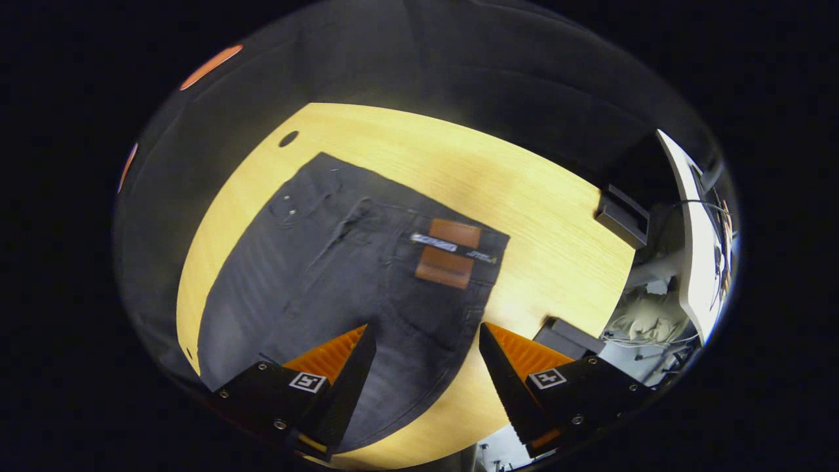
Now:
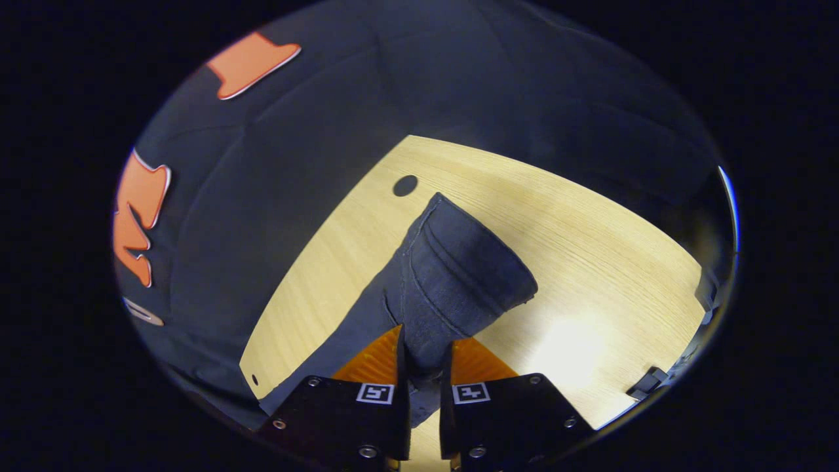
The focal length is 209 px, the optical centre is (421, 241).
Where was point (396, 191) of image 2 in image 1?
[282, 146]
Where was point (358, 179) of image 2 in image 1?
[261, 142]
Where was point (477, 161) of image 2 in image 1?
[350, 114]
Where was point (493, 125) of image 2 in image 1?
[396, 95]
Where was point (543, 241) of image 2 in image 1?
[378, 162]
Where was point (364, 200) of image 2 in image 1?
[259, 157]
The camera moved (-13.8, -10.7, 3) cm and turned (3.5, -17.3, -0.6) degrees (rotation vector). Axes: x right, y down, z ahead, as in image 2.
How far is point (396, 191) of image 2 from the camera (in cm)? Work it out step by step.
Match in image 1: (282, 146)
Lens distortion: too large to triangulate
Depth by eye ≈ 40.5 cm
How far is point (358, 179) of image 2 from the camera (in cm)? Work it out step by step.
Match in image 1: (261, 142)
Lens distortion: too large to triangulate
Depth by eye ≈ 47.2 cm
